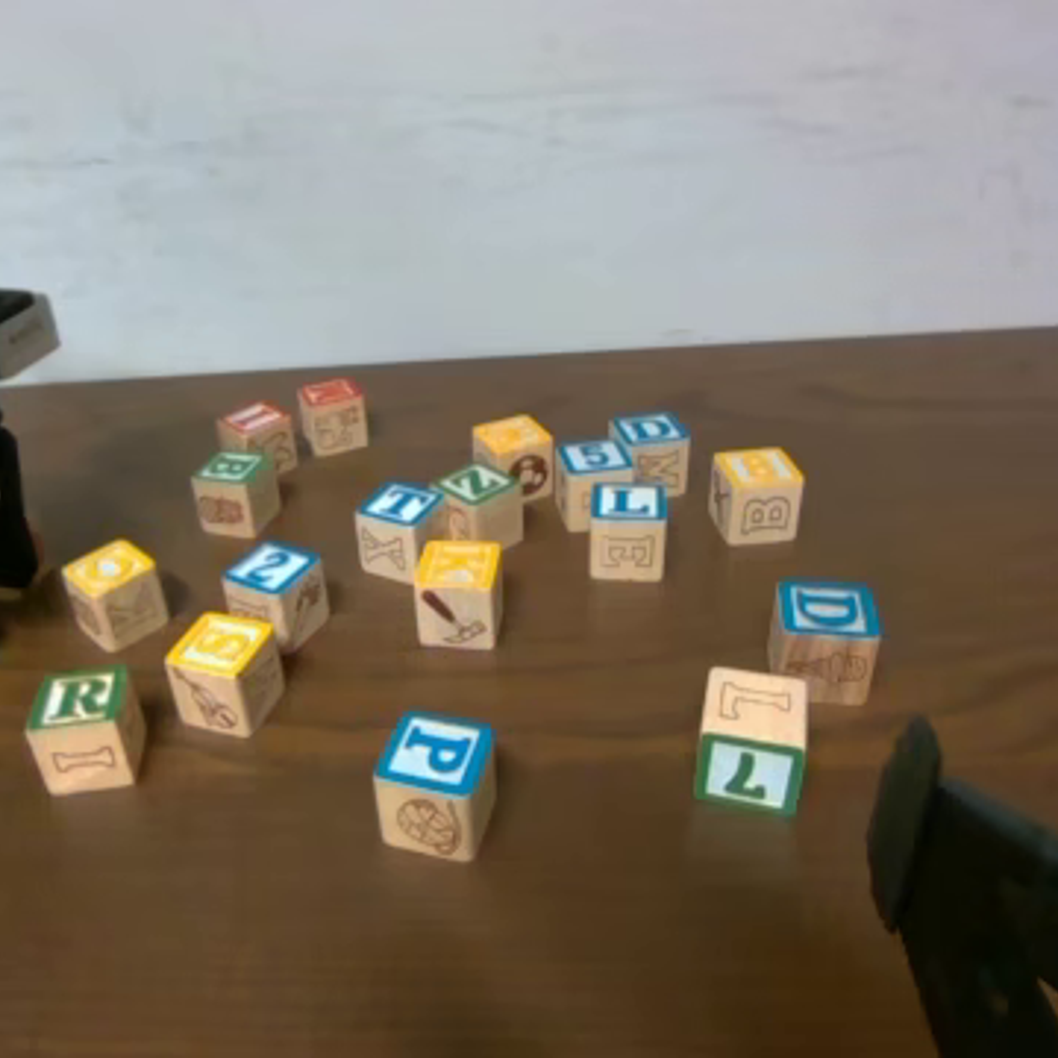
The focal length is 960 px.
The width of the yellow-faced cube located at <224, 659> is 0.04 metres.
